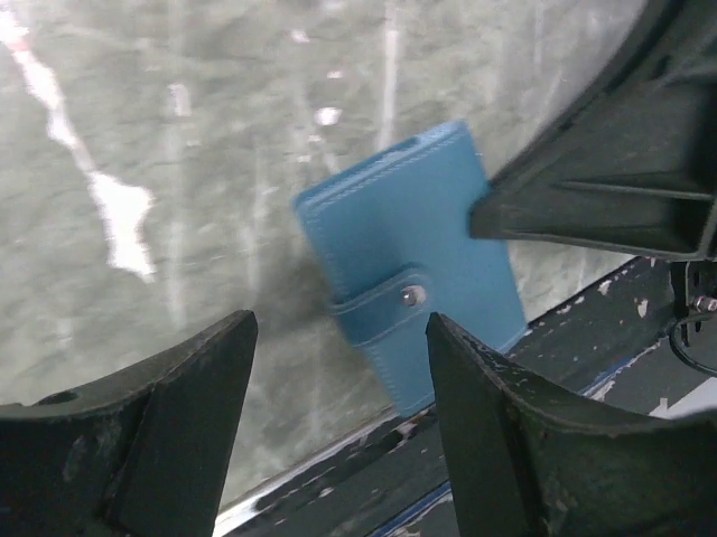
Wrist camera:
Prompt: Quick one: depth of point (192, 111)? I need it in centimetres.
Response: 14.9

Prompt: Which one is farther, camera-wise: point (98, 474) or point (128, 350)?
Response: point (128, 350)

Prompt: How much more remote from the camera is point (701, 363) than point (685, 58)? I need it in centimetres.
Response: 17.7

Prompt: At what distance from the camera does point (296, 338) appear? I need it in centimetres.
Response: 18.3

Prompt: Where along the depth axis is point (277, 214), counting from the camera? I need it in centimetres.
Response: 16.8

